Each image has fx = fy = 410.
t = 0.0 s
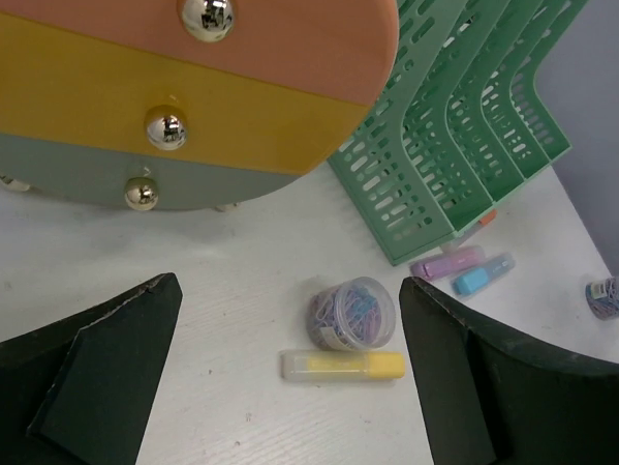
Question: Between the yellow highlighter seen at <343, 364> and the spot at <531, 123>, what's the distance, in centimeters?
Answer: 45.8

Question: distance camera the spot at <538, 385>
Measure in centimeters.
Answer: 6.2

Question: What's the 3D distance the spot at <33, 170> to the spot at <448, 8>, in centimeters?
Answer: 30.4

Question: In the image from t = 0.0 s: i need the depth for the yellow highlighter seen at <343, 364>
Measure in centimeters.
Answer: 34.6

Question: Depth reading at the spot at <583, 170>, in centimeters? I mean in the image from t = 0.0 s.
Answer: 72.7

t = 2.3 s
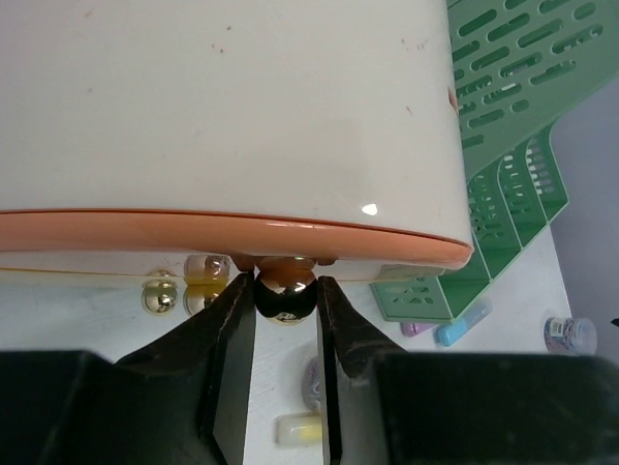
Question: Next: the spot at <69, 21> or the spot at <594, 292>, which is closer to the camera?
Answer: spot at <69, 21>

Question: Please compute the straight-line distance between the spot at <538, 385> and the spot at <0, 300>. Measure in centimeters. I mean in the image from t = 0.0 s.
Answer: 30.7

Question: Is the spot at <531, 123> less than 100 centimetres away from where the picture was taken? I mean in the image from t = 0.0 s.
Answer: Yep.

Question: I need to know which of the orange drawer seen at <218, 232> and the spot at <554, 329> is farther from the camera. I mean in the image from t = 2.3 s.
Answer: spot at <554, 329>

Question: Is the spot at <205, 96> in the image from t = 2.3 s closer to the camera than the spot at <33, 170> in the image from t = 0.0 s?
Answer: Yep.

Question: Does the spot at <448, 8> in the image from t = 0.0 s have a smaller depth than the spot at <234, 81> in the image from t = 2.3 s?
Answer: Nope.

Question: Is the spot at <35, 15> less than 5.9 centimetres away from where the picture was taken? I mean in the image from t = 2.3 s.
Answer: Nope.

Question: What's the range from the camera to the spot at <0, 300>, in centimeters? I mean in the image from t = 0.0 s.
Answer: 25.7

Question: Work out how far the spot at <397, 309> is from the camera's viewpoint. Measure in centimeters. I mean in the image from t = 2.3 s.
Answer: 43.5

